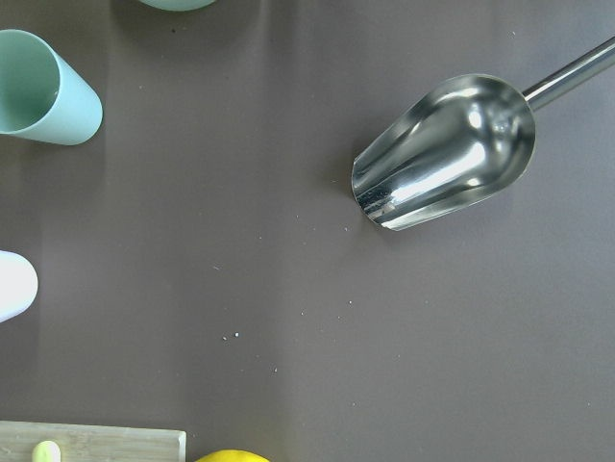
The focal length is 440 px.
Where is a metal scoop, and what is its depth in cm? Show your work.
Location: (447, 148)
Edge pixels: (454, 78), (524, 171)
Size in the image = √((524 - 454)² + (171 - 78)²) = 116 px
Actual size ≈ 9.1 cm
Distance = focal length · actual size / size in the image = 440 · 9.1 / 116 = 34.5 cm
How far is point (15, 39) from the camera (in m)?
0.326
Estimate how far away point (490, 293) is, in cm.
38.4
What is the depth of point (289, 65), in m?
0.395
